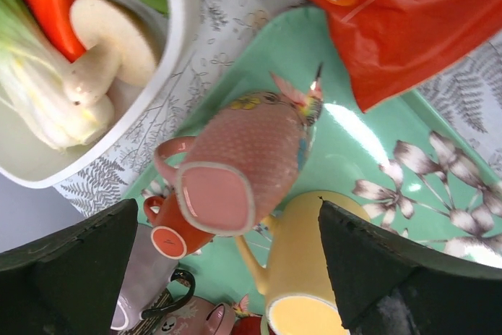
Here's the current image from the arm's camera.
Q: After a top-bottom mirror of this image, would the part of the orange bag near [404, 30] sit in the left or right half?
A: Right.
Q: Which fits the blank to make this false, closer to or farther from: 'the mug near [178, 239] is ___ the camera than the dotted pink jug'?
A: Closer to.
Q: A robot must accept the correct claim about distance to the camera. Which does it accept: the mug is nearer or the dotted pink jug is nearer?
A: The dotted pink jug is nearer.
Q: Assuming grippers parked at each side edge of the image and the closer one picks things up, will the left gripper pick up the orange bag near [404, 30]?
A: No.
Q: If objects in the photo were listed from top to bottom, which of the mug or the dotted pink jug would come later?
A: The mug.
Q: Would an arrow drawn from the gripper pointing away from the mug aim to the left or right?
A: Right.
